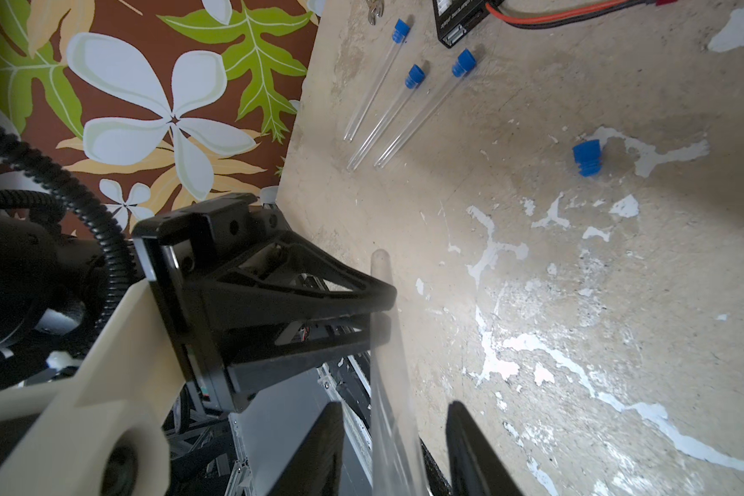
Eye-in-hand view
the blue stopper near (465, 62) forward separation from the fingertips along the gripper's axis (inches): 10.2
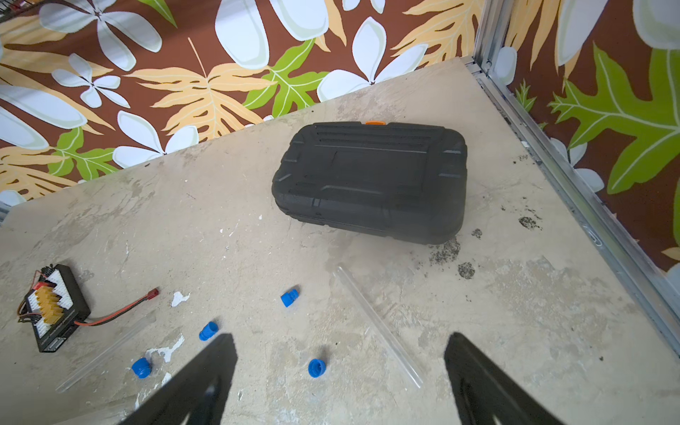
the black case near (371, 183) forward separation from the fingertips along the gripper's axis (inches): 8.2
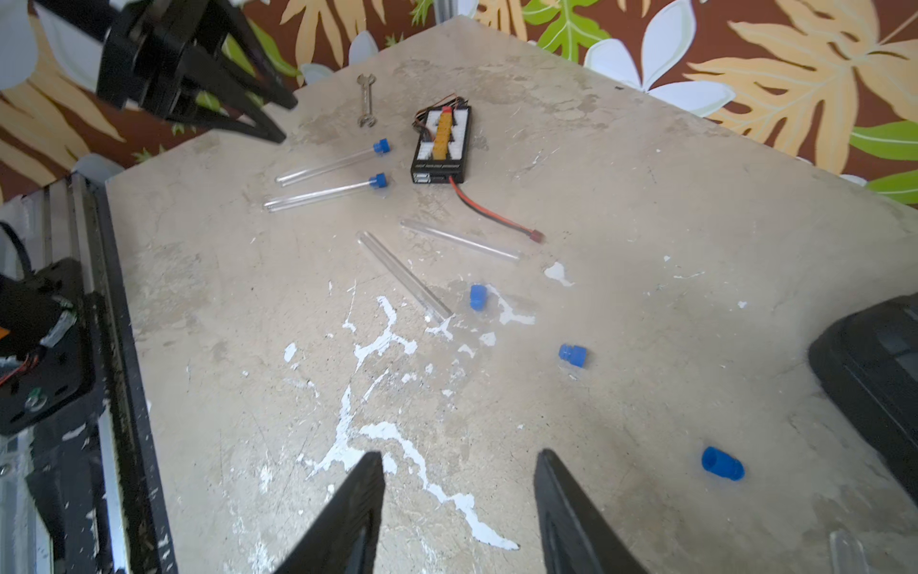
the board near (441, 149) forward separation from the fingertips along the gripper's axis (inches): 15.0
